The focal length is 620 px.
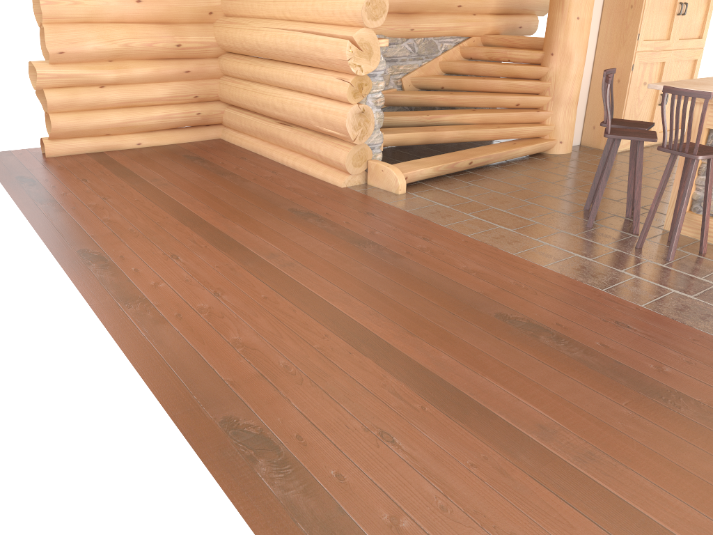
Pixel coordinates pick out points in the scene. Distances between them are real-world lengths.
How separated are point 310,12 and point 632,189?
12.5 ft

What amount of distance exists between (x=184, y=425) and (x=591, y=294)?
2911mm

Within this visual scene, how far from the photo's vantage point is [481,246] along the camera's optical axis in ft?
16.9

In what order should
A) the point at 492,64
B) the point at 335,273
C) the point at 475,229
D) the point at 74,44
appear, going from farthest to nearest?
the point at 492,64, the point at 74,44, the point at 475,229, the point at 335,273

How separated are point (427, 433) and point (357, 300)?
4.71 feet

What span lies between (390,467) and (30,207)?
478 centimetres

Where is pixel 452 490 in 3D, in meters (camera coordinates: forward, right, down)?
(2.59, 0.40, 0.93)

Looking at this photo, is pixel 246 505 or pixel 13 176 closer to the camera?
pixel 246 505

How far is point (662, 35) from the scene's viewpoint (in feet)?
27.4

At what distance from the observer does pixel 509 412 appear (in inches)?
121

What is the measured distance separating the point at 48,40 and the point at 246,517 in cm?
681

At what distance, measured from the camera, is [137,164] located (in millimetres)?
7499

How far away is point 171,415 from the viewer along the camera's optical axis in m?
3.01

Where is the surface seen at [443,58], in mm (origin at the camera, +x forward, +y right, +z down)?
(8595, 1216, -2912)

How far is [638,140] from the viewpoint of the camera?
17.1 feet

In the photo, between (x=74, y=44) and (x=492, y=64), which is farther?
(x=492, y=64)

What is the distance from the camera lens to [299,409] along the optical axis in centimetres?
307

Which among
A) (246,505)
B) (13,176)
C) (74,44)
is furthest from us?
(74,44)

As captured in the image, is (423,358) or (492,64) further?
(492,64)

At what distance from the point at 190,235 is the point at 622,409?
3.65 m

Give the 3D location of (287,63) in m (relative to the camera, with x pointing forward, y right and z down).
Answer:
(7.34, -0.82, -2.42)

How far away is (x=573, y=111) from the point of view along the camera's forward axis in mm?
8276

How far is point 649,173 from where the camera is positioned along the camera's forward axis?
751cm
